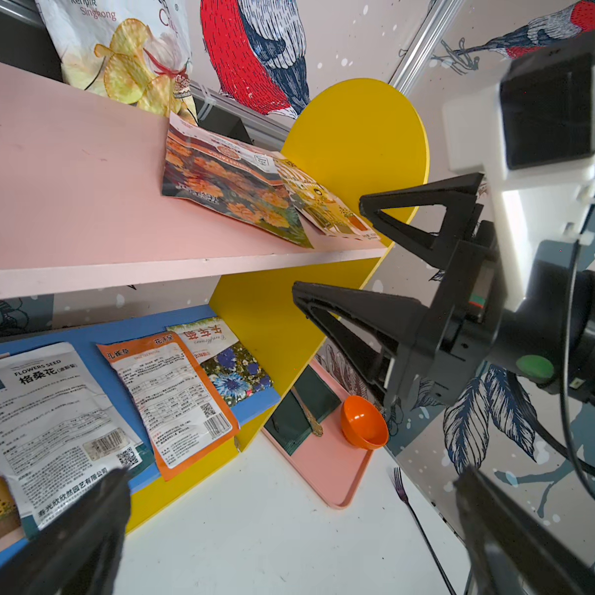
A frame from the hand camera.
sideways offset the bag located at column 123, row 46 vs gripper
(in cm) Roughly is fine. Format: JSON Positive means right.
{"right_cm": -16}
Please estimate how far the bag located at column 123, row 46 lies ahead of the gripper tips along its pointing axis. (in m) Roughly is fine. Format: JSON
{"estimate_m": 0.30}
